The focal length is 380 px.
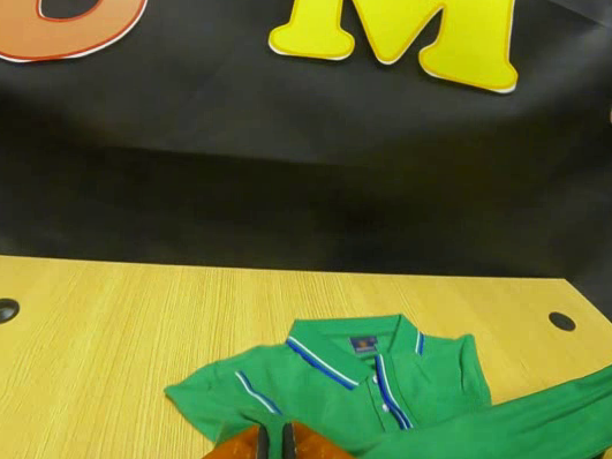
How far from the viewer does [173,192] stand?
1.428 feet

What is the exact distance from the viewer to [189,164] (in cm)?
42.2

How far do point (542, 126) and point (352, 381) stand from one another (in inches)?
18.75

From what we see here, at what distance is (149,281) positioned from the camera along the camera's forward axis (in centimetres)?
43.9

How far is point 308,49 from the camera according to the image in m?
0.380

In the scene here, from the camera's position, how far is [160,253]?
473mm

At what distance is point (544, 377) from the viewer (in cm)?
36.2

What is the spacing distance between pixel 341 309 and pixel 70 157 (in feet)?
1.331

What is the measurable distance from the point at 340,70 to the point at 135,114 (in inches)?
9.59

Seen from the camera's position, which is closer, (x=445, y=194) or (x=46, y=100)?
(x=46, y=100)

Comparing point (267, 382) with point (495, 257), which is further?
point (495, 257)

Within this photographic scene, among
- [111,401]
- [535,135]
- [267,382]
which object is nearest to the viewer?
[111,401]

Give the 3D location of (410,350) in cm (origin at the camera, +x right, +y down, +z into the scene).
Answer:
(12.0, 14.8, 37.9)

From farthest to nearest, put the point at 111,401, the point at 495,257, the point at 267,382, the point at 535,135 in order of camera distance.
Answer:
1. the point at 495,257
2. the point at 535,135
3. the point at 267,382
4. the point at 111,401

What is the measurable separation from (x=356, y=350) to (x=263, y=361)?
10.2 centimetres

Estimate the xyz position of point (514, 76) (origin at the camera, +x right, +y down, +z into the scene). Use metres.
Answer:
(0.288, -0.245, 0.409)

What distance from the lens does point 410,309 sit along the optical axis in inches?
18.34

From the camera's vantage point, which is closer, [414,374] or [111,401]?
[111,401]

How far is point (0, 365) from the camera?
25.1 cm

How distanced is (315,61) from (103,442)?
482 millimetres

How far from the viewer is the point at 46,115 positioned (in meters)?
0.353

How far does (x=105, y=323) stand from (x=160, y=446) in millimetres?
180

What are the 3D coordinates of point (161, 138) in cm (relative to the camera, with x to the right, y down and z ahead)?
(-16.5, -12.5, 40.0)
